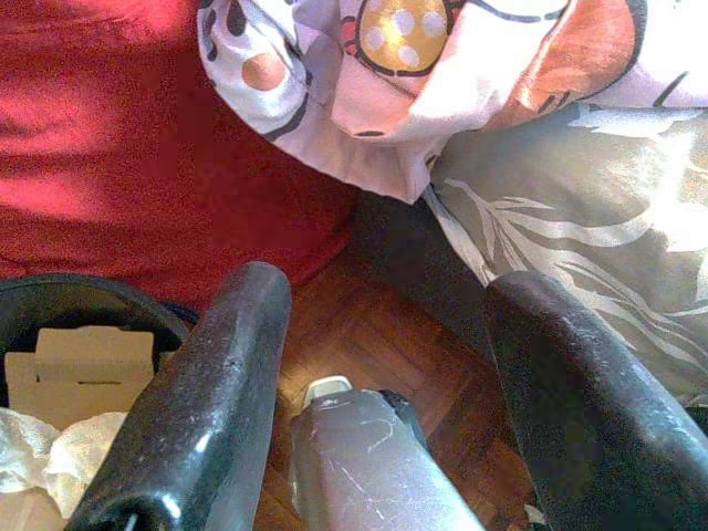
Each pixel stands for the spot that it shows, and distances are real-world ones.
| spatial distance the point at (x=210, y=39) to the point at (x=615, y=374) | 12 inches |
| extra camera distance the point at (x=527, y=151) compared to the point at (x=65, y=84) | 2 inches |
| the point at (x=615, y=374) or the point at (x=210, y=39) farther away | The point at (x=210, y=39) |
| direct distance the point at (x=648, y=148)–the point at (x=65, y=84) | 15 inches |
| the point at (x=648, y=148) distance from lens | 12 inches |
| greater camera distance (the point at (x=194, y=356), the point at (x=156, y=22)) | The point at (x=156, y=22) |
